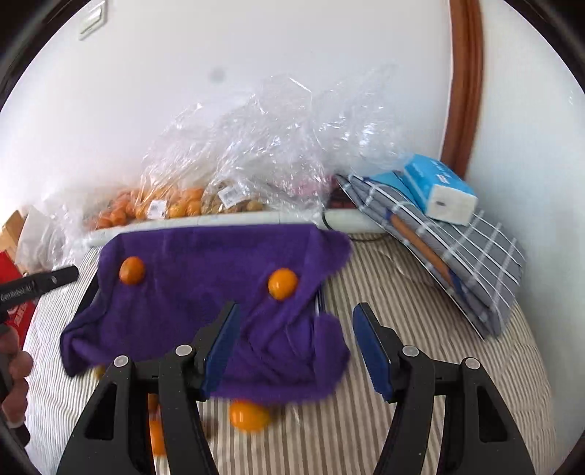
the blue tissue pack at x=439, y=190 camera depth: 10 in
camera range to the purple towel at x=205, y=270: 11 in
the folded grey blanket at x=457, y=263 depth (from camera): 8 in
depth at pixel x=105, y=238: 12 in
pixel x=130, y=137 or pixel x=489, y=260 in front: pixel x=489, y=260
